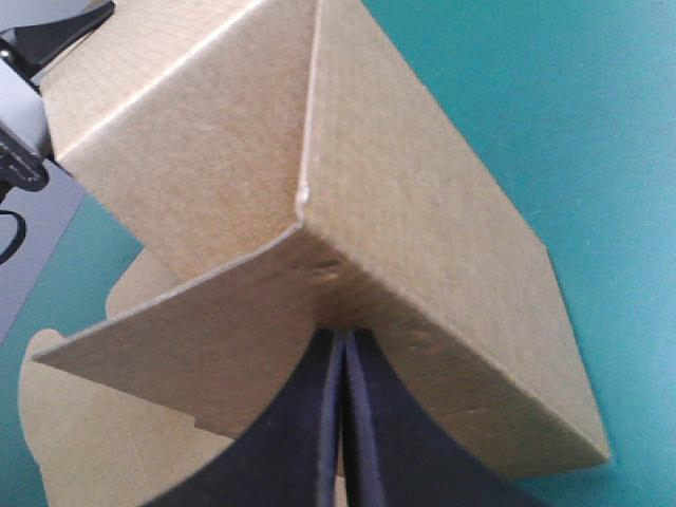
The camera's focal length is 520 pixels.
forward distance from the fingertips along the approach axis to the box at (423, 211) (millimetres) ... 30
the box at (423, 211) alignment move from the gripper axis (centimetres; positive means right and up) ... (+2, +3)
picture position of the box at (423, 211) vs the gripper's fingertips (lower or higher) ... higher
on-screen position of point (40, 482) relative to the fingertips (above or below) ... below
